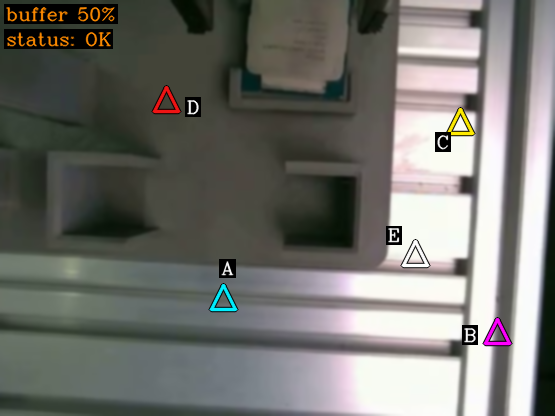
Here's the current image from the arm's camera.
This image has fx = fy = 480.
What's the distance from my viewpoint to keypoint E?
I'd estimate 23.0cm.
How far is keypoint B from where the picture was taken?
Roughly 22.9cm.
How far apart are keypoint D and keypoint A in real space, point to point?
About 9.9cm, straight-line.
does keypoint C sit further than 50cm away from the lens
No.
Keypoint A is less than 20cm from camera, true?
No.
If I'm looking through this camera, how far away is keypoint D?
Somewhere near 22.9cm.
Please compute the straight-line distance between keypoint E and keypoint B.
Roughly 5.6cm.
